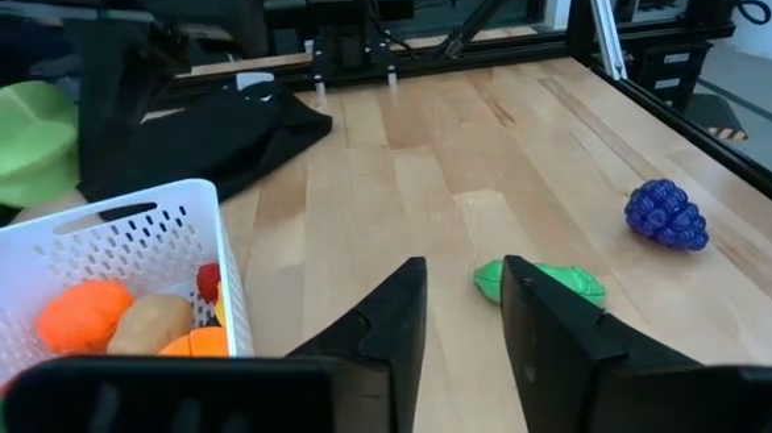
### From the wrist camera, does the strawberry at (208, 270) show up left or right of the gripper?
left

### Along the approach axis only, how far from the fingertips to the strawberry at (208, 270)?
18.6 cm

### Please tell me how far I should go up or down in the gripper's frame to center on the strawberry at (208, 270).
down by 10.4 cm

